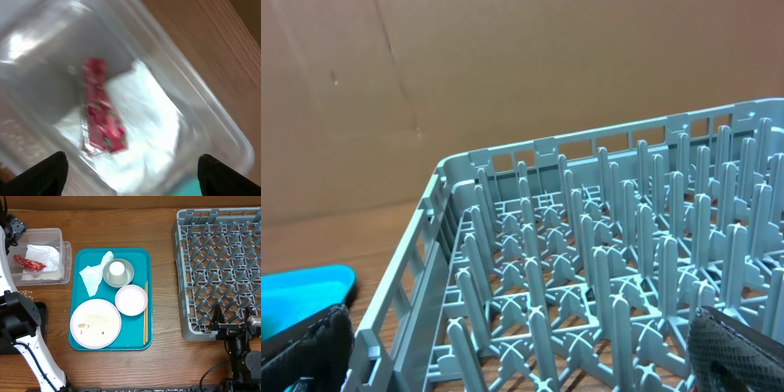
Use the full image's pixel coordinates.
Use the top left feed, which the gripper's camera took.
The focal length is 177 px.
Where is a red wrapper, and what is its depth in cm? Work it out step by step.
Pixel: (101, 111)
Edges: (94, 58), (105, 151)
Apparent size = √((105 − 94)² + (151 − 58)²) = 94 px
Real size ≈ 12.9 cm
Distance = focal length × real size ÷ apparent size = 177 × 12.9 ÷ 94 = 24.3 cm
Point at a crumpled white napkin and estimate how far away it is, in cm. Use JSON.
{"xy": [141, 117], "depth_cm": 24.9}
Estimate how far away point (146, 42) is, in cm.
26.7
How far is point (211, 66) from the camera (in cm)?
29.4
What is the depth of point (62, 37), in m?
0.25
